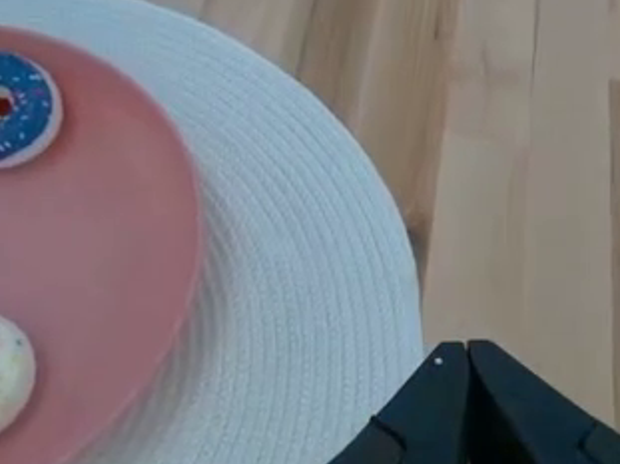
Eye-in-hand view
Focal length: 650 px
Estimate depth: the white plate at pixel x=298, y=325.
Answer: 26.7 centimetres.
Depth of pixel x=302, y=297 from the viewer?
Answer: 27.2 centimetres.
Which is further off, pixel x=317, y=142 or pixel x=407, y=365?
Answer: Pixel x=317, y=142.
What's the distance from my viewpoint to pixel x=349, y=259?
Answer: 28.0 centimetres.
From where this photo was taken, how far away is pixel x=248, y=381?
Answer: 25.6 centimetres.
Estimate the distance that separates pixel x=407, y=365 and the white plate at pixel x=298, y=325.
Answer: 4.8 centimetres.
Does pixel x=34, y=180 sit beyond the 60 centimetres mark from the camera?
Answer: No.
